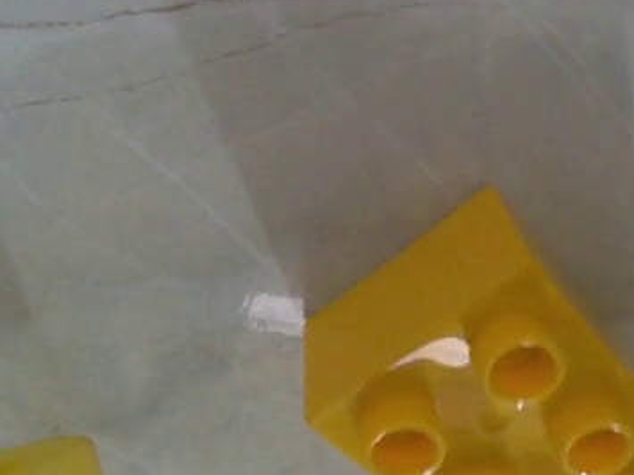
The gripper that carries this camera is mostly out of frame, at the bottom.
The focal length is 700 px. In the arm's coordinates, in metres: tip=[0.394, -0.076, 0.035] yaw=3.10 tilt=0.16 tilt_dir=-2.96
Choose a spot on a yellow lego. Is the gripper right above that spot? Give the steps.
Yellow lego: pixel (495, 420)
Spot straight below the gripper: (410, 473)
Gap right in the image ≈ 0.009 m
Gap up in the image ≈ 0.012 m
Image right, in the arm's axes = (cos(yaw), sin(yaw)) = (cos(3.10), sin(3.10)) = (-0.999, 0.042)
Image up, in the arm's axes = (-sin(yaw), cos(yaw)) = (-0.042, -0.999)
Move = gap right · image right + gap up · image up = 0.009 · (-0.999, 0.042) + 0.012 · (-0.042, -0.999) = (-0.009, -0.012) m
Target = tip + move = (0.394, -0.076) + (-0.009, -0.012) = (0.385, -0.088) m
Length of the move = √((-0.009)² + (-0.012)²) = 0.015 m
Lined up (within 0.02 m)? 0.015 < 0.02, so yes
